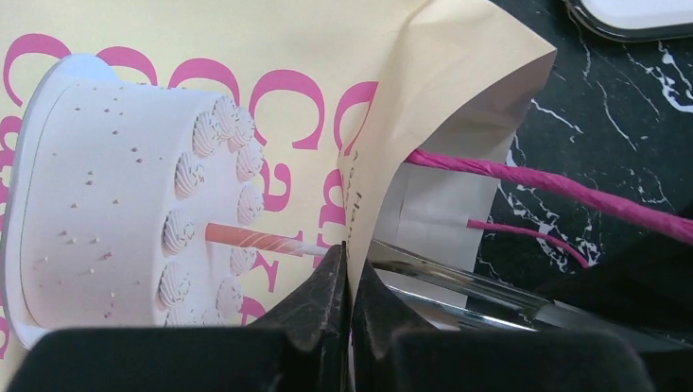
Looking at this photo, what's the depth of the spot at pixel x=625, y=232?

Its depth is about 26.3cm.

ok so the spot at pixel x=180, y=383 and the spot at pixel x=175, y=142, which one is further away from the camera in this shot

The spot at pixel x=175, y=142 is the more distant one.

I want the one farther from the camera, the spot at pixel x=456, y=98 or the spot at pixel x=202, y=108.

The farther one is the spot at pixel x=202, y=108.

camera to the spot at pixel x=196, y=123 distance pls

I'd say 15.0cm.

